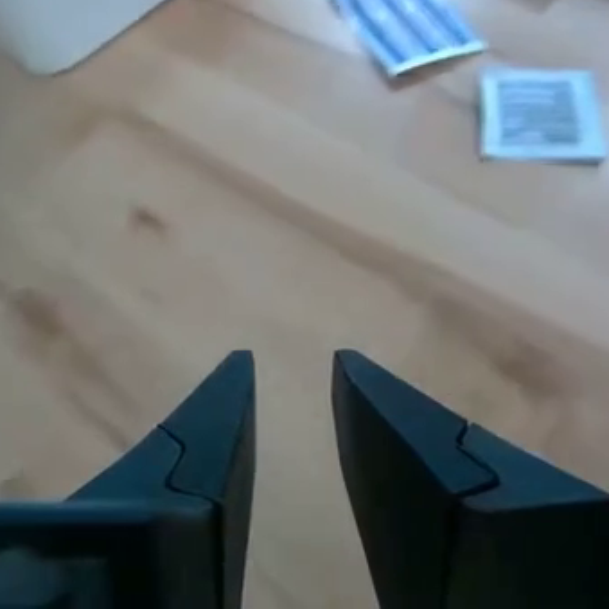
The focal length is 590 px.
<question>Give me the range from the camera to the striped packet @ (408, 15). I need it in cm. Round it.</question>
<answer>I'd estimate 33 cm.</answer>
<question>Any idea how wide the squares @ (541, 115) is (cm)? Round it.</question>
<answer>I'd put it at 6 cm.</answer>
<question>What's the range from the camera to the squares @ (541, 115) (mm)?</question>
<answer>278 mm or so.</answer>
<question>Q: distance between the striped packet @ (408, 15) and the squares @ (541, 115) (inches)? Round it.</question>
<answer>4 in or so.</answer>
